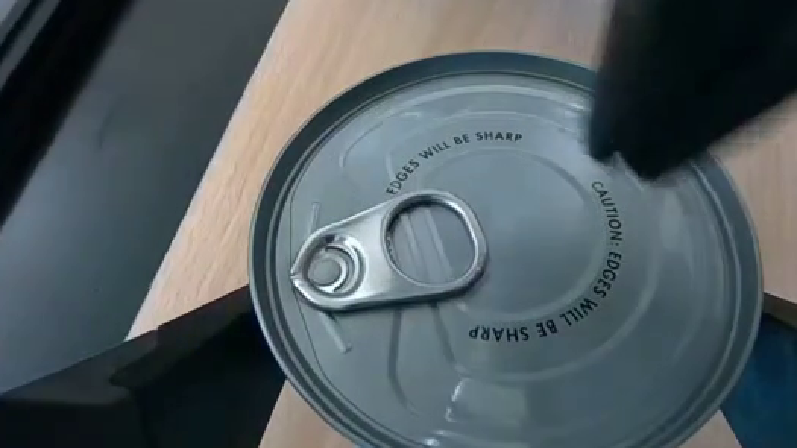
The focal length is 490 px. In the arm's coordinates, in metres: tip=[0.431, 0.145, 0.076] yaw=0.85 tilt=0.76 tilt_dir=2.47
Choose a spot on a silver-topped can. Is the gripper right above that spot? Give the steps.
Silver-topped can: pixel (504, 310)
Going straight down, the gripper lands at: (493, 287)
Offset right in the image ~ 0.001 m
Offset up in the image ~ -0.010 m
Image right, in the arm's axes = (cos(yaw), sin(yaw)) = (cos(0.85), sin(0.85)) = (0.660, 0.751)
Image up, in the arm's axes = (-sin(yaw), cos(yaw)) = (-0.751, 0.660)
Move = offset right * image right + offset up * image up = 0.001 * (0.660, 0.751) + (-0.010) * (-0.751, 0.660) = (0.008, -0.006) m
New position = tip + move = (0.431, 0.145) + (0.008, -0.006) = (0.439, 0.139) m
Length of the move = sqrt(0.008**2 + (-0.006)**2) = 0.010 m
Lined up (within 0.02 m)? 0.010 < 0.02, so yes
